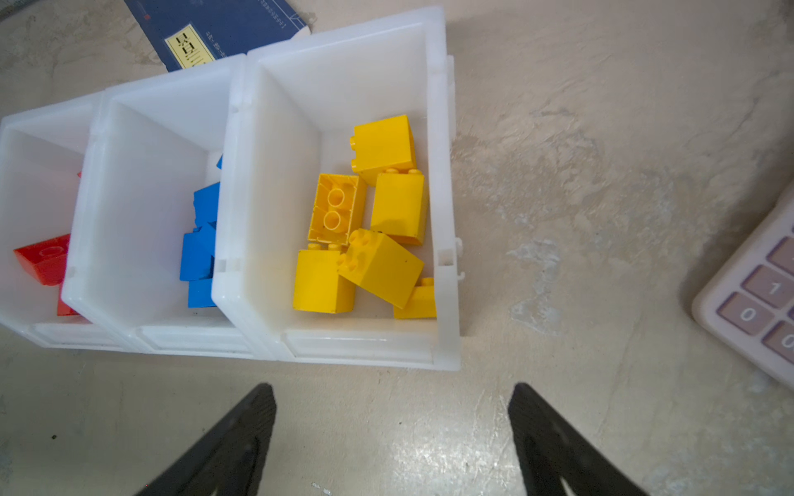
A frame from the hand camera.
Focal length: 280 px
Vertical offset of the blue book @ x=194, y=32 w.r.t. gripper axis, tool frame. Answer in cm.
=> Should be 14.1cm up.
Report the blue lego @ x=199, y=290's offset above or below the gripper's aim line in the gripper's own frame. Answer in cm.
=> The TCP, moving up or down in the tool frame to center on the blue lego @ x=199, y=290, needs to go 3.7cm down.
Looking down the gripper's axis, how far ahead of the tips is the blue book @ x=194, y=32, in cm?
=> 28.4cm forward.
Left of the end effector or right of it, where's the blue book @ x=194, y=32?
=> I'm going with left.
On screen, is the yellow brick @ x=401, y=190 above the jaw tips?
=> Yes.
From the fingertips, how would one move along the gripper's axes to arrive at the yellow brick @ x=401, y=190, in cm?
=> Go 0.7cm to the right, 3.5cm up and 11.6cm forward.
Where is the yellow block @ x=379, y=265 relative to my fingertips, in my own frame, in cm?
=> 0.7cm to the left, 0.1cm up and 8.3cm forward in the gripper frame.
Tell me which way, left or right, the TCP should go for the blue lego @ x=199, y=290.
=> My answer: left.
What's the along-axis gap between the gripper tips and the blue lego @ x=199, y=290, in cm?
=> The blue lego @ x=199, y=290 is 11.4cm ahead.
